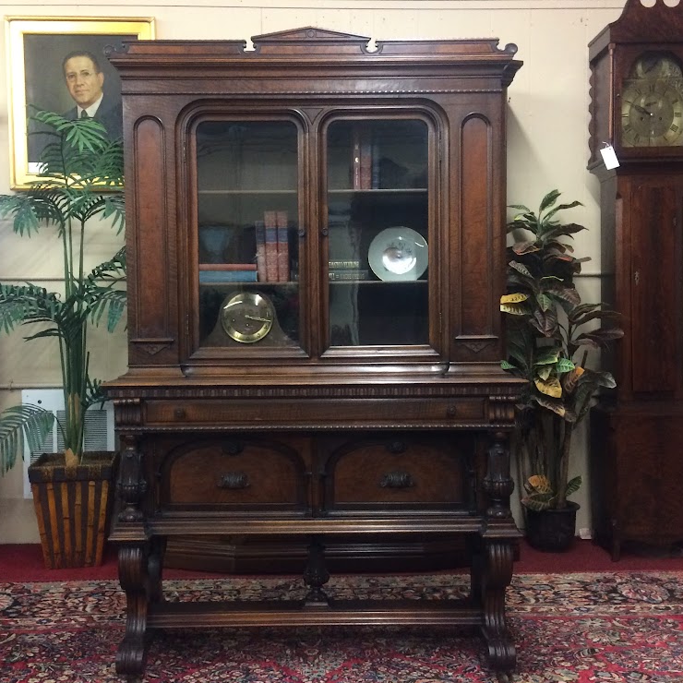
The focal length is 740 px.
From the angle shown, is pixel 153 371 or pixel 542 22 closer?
pixel 153 371

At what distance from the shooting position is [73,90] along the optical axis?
10.5 ft

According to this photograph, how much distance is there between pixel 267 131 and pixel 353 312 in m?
0.65

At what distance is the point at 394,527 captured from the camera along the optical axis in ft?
7.42

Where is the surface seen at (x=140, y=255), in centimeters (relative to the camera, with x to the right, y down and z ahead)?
(-63, -27, 231)

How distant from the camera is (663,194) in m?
3.13

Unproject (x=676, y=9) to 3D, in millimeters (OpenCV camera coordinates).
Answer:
(1351, -1341, 3046)

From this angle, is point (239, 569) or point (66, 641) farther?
point (239, 569)

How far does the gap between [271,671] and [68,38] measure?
268cm

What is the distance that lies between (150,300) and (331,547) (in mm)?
1318

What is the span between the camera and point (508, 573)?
225 cm

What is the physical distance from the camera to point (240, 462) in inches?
90.9

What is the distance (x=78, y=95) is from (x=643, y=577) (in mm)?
3078

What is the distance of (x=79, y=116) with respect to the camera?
319 cm

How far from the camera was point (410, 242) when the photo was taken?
96.3 inches

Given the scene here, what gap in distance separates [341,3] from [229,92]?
1.24 meters

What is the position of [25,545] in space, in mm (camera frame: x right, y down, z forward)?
(-1429, 920, 3323)

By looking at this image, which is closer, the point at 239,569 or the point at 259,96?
the point at 259,96

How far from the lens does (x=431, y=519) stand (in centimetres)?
228

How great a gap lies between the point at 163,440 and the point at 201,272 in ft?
1.78

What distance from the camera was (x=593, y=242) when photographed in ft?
11.1
